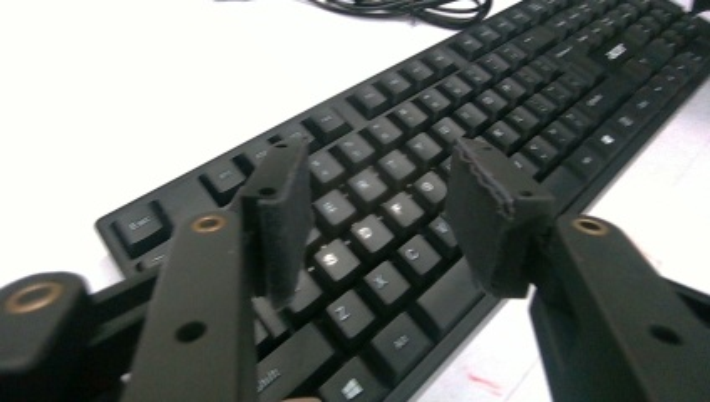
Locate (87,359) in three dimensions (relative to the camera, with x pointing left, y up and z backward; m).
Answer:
(0.045, -0.027, -0.061)

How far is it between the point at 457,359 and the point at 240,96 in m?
0.177

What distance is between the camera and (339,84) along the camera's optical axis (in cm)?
22.6

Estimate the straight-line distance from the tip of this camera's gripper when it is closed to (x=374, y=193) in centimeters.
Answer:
5.3

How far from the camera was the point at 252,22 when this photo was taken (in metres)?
0.249

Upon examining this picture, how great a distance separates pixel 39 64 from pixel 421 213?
229 millimetres

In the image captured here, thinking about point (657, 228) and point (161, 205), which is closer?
point (161, 205)

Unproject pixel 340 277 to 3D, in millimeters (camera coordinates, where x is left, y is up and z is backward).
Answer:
(6, -29, -139)

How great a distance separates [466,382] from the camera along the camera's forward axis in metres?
0.143

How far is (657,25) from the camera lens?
27.0 cm

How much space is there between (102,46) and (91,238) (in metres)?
0.133

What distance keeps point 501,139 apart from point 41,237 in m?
0.217

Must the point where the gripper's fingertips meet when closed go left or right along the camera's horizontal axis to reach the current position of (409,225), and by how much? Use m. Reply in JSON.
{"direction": "right", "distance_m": 0.018}

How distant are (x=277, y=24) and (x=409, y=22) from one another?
0.320ft

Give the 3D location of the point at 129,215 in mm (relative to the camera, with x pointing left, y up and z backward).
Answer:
(89, -6, -142)

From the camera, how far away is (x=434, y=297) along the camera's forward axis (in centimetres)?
14.2

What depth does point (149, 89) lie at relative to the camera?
0.672ft

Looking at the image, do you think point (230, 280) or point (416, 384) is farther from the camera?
point (416, 384)

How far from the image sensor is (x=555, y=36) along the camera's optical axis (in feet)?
0.796

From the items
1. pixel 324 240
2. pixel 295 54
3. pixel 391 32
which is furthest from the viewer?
pixel 391 32

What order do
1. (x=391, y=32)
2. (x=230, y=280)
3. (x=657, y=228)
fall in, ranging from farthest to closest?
(x=391, y=32) → (x=657, y=228) → (x=230, y=280)

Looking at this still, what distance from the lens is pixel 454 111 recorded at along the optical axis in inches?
7.64

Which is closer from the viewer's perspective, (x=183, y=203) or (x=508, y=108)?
(x=183, y=203)

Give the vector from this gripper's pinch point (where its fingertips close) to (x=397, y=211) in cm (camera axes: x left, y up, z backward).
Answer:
(-1.4, -0.9, -5.0)

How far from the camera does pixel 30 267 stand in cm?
14.7

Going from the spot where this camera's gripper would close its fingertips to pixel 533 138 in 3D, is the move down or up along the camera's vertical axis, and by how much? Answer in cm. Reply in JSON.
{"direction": "up", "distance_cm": 2.9}

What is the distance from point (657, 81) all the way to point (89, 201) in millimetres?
335
